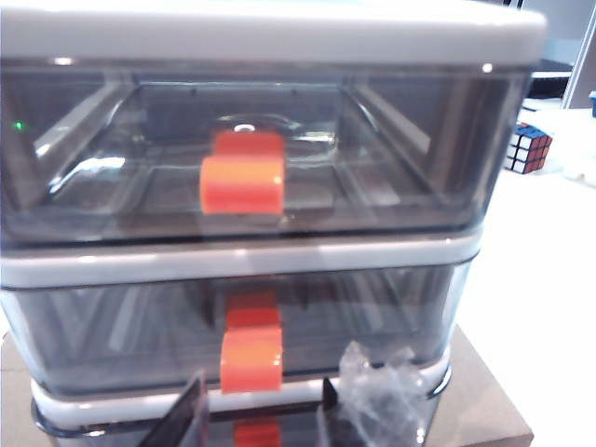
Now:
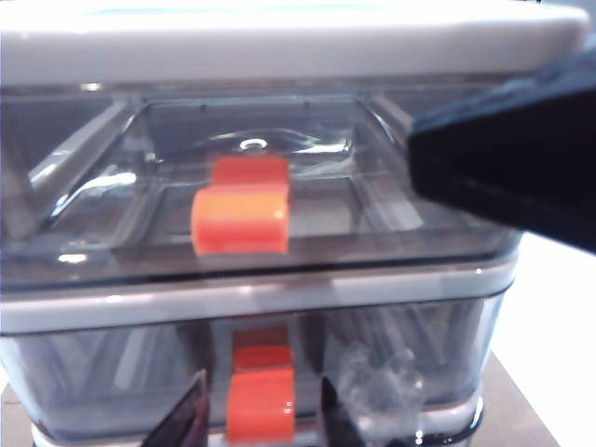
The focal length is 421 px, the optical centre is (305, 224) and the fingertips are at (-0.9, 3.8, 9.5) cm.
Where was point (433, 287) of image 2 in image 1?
[407, 254]
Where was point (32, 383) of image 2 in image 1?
[34, 338]
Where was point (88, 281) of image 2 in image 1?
[89, 241]
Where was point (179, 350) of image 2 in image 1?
[171, 312]
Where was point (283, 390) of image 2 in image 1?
[272, 345]
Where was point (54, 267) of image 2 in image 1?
[56, 229]
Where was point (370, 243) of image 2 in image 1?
[353, 215]
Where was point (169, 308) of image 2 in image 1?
[168, 268]
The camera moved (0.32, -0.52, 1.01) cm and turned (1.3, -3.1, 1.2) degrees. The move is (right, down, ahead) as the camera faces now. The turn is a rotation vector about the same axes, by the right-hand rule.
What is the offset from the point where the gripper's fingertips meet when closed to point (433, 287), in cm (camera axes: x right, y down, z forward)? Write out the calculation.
Same point in image 1: (407, 254)
Lens distortion: small
Corrected for the turn = (407, 254) rotated by (-1.3, 3.1, -1.2) degrees = (432, 262)
Shift in y = 262 − 287 = -25 px
Pixels from centre = 262 − 224 = 38 px
Depth = (focal length × move down − pixels from centre × move ahead) ÷ shift = (421 × (-0.52) − 38 × 1.01) ÷ (-25) = (-218.92 − 38.38) ÷ (-25) = -257.3 ÷ (-25) = 10.3 cm
Right of the camera = (x − centre x) × depth ÷ focal length = (433 − 305) × 10.3 ÷ 421 = 3.1 cm
Down from the camera = (y − centre y) × depth ÷ focal length = (287 − 224) × 10.3 ÷ 421 = 1.5 cm
Offset = (right, down, depth) − fingertips = (3.1, 1.5, 10.3) − (-0.9, 3.8, 9.5) = (4.0, -2.3, 0.8) cm
Between the fingers? no
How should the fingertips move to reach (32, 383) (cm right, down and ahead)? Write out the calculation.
Same point in image 1: (34, 338)
Lens distortion: small
Corrected for the turn = (34, 338) rotated by (-1.3, 3.1, -1.2) degrees = (66, 350)
Shift in x = 66 − 32 = 34 px
Pixels from centre = 66 − 305 = -239 px
Depth = (focal length × move right − pixels from centre × move ahead) ÷ shift = (421 × 0.32 − (-239) × 1.01) ÷ 34 = (134.72 − (-241.39)) ÷ 34 = 376.11 ÷ 34 = 11.1 cm
Right of the camera = (x − centre x) × depth ÷ focal length = (32 − 305) × 11.1 ÷ 421 = -7.2 cm
Down from the camera = (y − centre y) × depth ÷ focal length = (383 − 224) × 11.1 ÷ 421 = 4.2 cm
Offset = (right, down, depth) − fingertips = (-7.2, 4.2, 11.1) − (-0.9, 3.8, 9.5) = (-6.3, 0.4, 1.6) cm
Between the fingers? no
